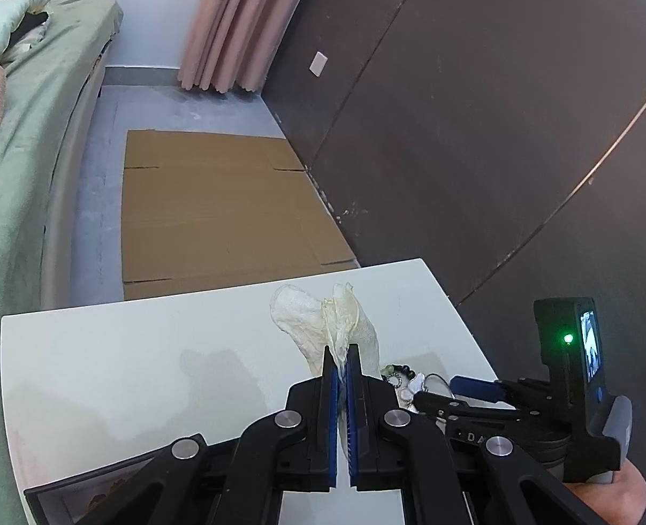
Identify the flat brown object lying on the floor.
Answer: It is a flattened sheet of cardboard.
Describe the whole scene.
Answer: A black gripper with blue-lined jaws is holding a thin, pale piece of material above a white tabletop, with a few small trinkets and an open box nearby. Beyond the table, a flattened piece of cardboard lies on the floor between a bed with a green cover and a dark brown panelled surface. A pink curtain hangs at the far end of the room.
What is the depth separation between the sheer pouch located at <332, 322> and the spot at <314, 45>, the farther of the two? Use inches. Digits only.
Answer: 41.1
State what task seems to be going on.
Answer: A hand-held gripper appears to be picking up or moving a thin, pale pouch-like item over a table.
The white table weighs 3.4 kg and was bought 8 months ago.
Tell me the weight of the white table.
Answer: The white table weighs 3.4 kg.
